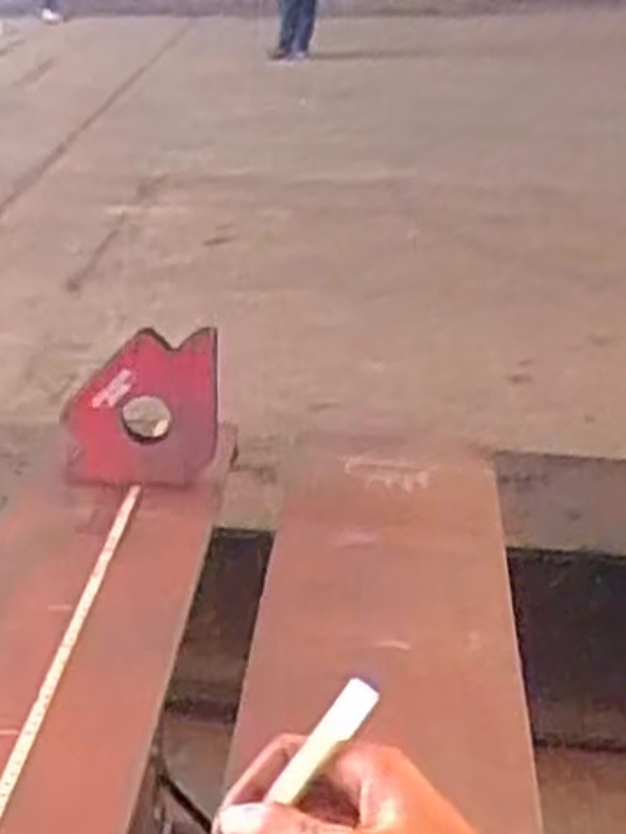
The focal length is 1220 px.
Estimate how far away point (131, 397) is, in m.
1.06
